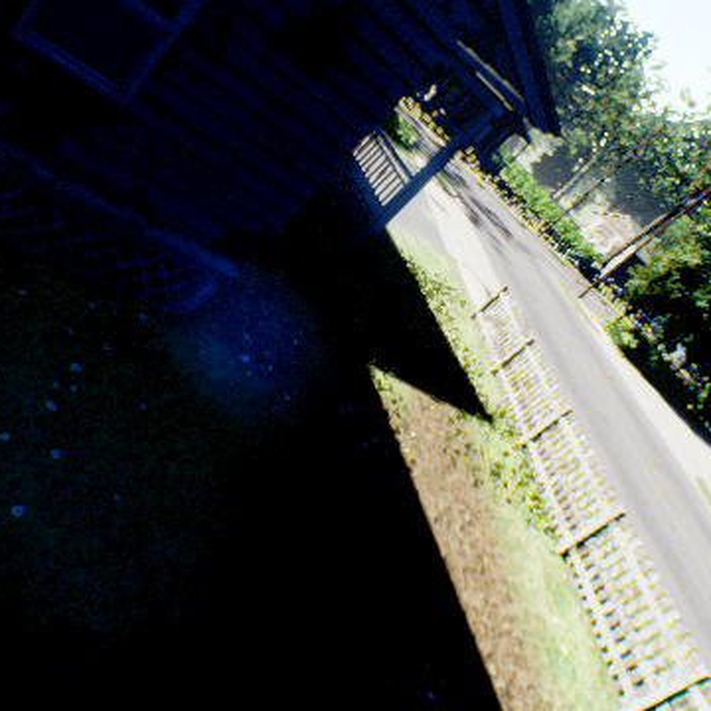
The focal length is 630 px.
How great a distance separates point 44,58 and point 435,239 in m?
17.0

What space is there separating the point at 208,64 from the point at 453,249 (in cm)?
1727

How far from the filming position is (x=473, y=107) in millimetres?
60388

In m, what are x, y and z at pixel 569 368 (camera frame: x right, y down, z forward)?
(7.43, 0.31, 22.48)

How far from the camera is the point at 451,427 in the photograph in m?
11.3

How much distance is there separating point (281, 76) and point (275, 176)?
1.08m

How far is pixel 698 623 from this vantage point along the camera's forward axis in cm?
1413

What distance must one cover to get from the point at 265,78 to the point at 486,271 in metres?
18.9

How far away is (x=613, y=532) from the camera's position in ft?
34.7

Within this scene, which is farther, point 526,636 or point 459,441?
point 459,441

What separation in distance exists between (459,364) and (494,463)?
2.92m

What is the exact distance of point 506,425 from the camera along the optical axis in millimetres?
13523

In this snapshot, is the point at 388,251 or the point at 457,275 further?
the point at 457,275

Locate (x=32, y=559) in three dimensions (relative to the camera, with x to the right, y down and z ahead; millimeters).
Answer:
(-2177, 1342, 4483)

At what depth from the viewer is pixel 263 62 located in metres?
5.38

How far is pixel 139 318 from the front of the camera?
22.5 ft

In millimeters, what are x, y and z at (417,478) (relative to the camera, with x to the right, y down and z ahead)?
(865, 1650, 9231)

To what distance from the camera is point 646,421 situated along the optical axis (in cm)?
2644

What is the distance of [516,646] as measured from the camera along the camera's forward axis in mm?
8353

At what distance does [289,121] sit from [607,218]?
75245 mm

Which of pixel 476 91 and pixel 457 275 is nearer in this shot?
pixel 476 91

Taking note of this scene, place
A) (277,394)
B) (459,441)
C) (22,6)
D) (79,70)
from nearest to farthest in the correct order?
1. (22,6)
2. (79,70)
3. (277,394)
4. (459,441)

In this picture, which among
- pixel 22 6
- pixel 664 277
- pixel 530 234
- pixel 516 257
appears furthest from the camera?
pixel 530 234
